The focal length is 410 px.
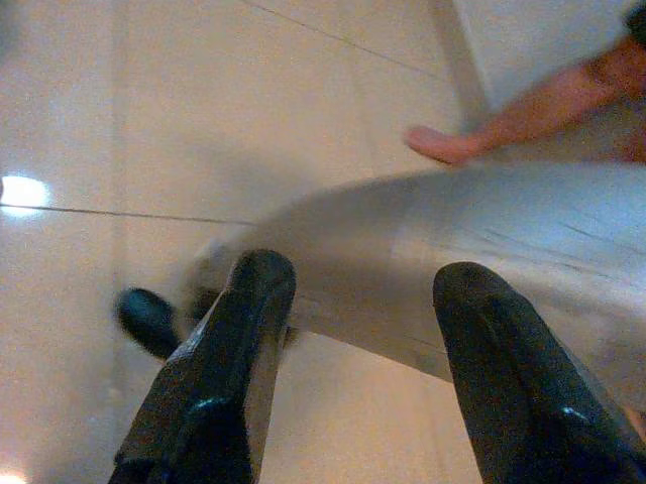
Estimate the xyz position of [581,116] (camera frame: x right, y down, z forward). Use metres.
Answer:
(0.591, -0.288, 0.938)

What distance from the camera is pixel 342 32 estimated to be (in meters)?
1.075

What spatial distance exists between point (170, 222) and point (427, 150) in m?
0.693

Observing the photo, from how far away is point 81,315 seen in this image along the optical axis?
0.551 meters

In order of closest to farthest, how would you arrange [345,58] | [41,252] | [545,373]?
[545,373] < [41,252] < [345,58]

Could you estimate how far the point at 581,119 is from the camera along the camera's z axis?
965mm

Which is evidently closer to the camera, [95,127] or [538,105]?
[95,127]

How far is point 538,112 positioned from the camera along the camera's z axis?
961 mm

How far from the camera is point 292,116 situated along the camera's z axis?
878 millimetres

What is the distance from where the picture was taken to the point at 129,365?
566mm

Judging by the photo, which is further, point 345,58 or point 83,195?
point 345,58

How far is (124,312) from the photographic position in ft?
1.796

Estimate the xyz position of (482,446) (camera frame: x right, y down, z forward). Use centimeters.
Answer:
(3.0, 3.9, 7.8)

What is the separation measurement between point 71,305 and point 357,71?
85.2cm

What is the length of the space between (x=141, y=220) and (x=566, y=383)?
0.657m

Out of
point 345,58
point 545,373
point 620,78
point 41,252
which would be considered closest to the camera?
point 545,373

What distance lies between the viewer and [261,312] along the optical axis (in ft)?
0.249

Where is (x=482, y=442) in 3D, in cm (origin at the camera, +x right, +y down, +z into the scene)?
(3.0, 3.9, 7.8)

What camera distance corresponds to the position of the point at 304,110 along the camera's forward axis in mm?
901

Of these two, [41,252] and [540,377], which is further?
[41,252]

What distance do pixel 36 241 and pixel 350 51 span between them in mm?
853

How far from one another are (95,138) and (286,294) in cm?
65.8

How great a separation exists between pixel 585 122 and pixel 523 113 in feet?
0.492
